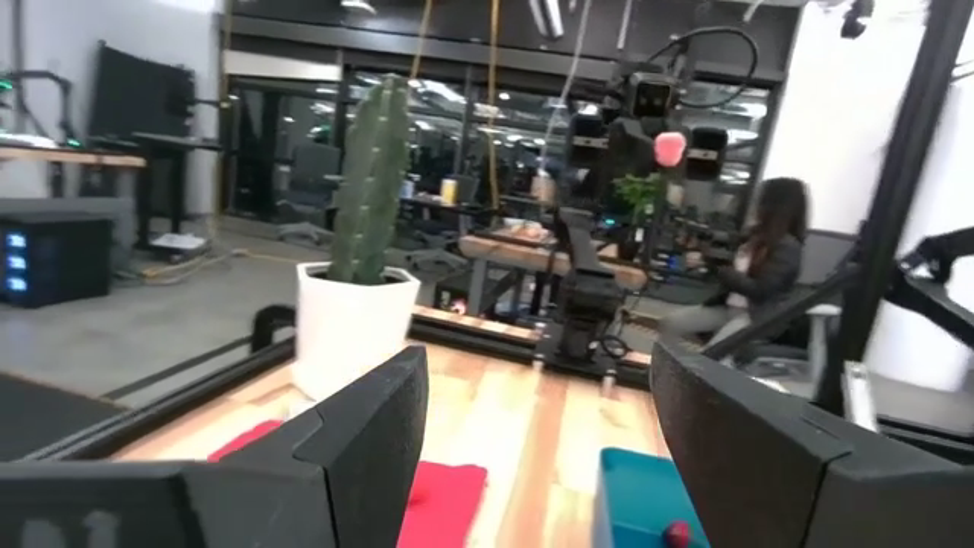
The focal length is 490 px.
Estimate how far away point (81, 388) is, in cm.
193.8
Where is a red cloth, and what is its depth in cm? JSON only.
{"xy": [448, 486], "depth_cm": 43.5}
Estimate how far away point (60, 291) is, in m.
2.699
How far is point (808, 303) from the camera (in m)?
0.692
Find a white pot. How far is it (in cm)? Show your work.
Location: (353, 317)
Edges: (297, 330), (407, 335)
Size in pixels = √((407 - 297)² + (335 - 330)²) = 110 px
Real size ≈ 12.2 cm
Depth = focal length · real size / size in pixels = 490 · 12.2 / 110 = 54.3 cm
